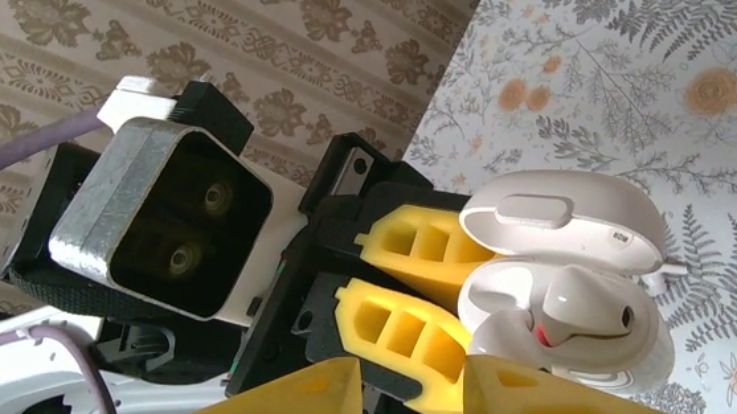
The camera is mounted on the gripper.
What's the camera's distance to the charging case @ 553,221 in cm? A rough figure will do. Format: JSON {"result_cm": 10}
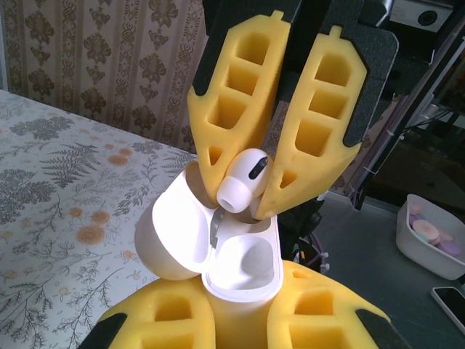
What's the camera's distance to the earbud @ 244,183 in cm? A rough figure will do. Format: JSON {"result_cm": 9}
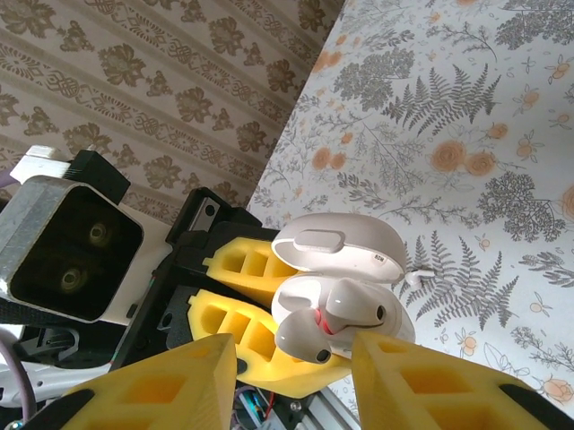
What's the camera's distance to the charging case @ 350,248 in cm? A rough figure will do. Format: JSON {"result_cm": 10}
